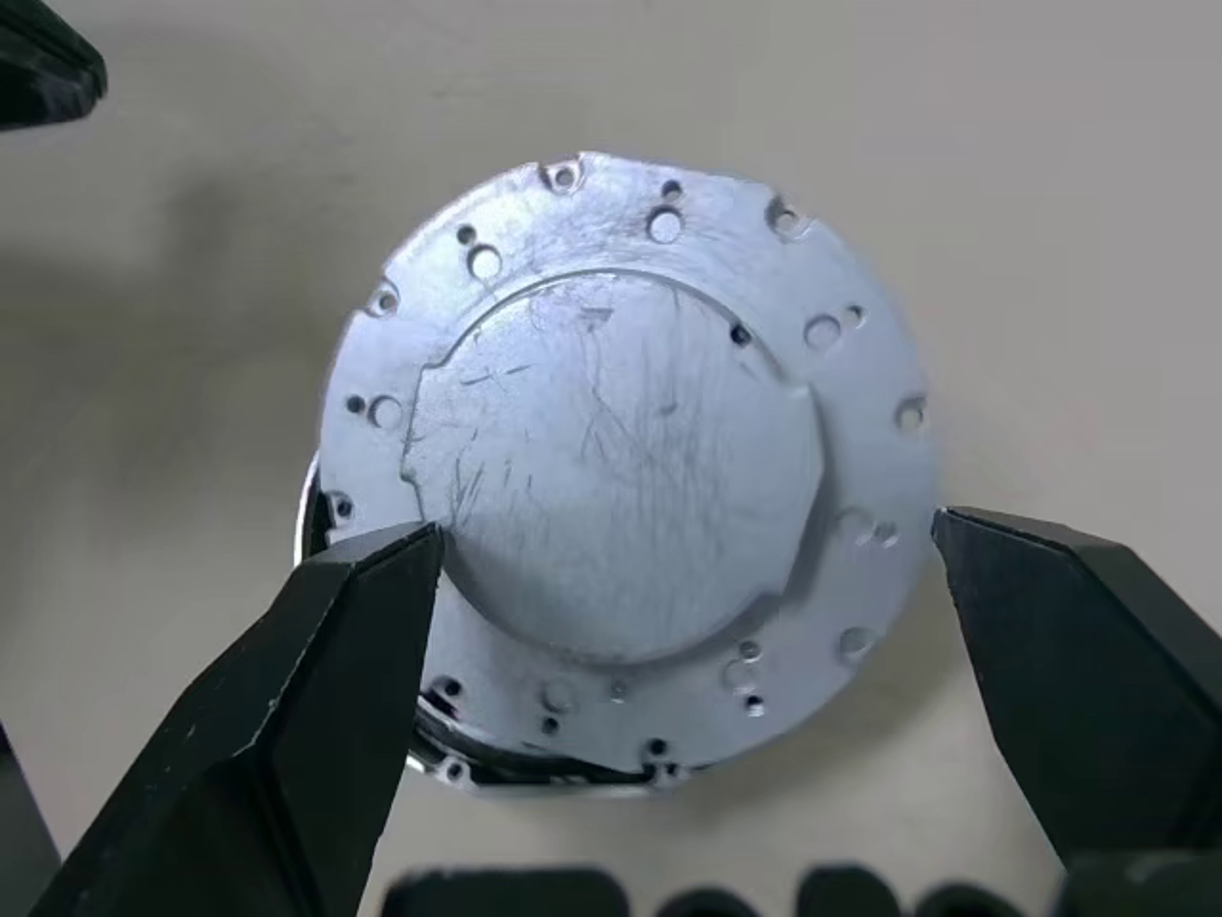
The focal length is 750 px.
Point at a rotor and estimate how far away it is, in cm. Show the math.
Position in the image: (621, 469)
Edges: (463, 195), (766, 741)
Size in the image = sqrt((766 - 463)^2 + (741 - 195)^2) = 624 px
Physical size: about 8.6 cm
Distance from the camera = focal length * physical size / size in the image = 750 * 8.6 / 624 = 10.3 cm
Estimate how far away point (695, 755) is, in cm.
10.2
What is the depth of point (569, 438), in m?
0.099
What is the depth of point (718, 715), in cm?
10.1
